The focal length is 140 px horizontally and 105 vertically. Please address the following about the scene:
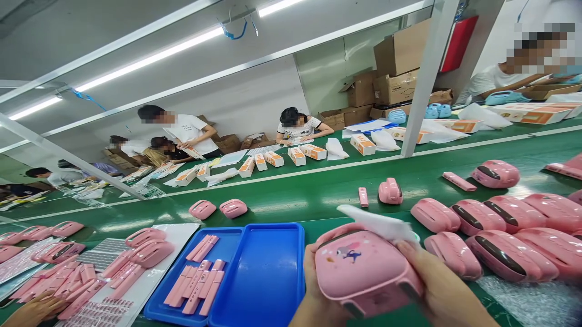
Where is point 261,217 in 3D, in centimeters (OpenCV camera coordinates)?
(-11.5, 36.0, 72.6)

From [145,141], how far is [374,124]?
341.2 cm

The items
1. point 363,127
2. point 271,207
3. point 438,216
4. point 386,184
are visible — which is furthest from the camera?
point 363,127

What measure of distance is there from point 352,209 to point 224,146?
11.496 feet

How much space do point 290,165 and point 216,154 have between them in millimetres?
1333

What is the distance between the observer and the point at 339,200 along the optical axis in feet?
2.174

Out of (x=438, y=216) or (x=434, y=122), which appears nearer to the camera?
(x=438, y=216)

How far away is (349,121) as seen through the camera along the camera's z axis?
2.809 m

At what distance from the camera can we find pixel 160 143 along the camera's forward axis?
2.053 metres

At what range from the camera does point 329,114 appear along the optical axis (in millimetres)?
2844

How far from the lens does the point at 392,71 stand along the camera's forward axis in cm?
188.8

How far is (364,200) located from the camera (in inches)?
24.08

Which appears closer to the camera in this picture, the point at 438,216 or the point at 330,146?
the point at 438,216

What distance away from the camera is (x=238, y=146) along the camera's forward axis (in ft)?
11.847

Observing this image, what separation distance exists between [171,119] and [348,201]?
1928mm

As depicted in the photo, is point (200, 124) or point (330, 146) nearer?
point (330, 146)

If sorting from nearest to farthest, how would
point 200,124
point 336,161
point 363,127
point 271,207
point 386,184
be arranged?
point 386,184 < point 271,207 < point 336,161 < point 363,127 < point 200,124

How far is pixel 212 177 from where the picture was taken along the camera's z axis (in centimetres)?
119.6

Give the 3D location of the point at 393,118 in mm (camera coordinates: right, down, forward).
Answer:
(980, -541, 1273)

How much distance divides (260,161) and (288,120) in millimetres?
598

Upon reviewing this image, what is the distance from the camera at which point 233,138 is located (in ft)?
11.115

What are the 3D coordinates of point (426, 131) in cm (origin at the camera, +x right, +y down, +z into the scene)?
(86.3, -25.9, 86.2)

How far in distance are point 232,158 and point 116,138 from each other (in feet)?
7.649
